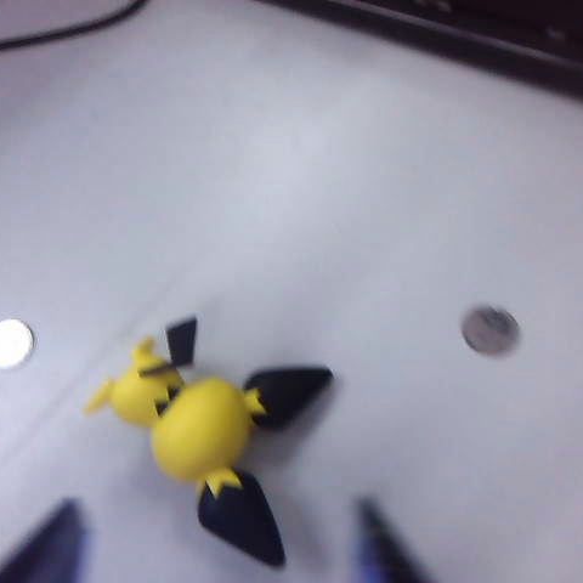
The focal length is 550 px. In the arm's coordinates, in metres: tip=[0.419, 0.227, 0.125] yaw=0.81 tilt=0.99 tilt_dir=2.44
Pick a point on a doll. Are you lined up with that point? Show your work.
Doll: pixel (194, 418)
Where the gripper would land, going straight down: (266, 522)
Offset right in the picture ≈ -0.021 m
Offset up in the picture ≈ 0.027 m
Picture right, in the arm's axes = (cos(yaw), sin(yaw)) = (cos(0.81), sin(0.81)) = (0.689, 0.724)
Picture up, in the arm's axes = (-sin(yaw), cos(yaw)) = (-0.724, 0.689)
Move = offset right × picture right + offset up × picture up = -0.021 × (0.689, 0.724) + 0.027 × (-0.724, 0.689) = (-0.034, 0.003) m
Target = tip + move = (0.419, 0.227) + (-0.034, 0.003) = (0.385, 0.230) m
Length of the move = √((-0.034)² + 0.003²) = 0.034 m
Lined up (within 0.02 m)? 0.034 ≥ 0.02, so no
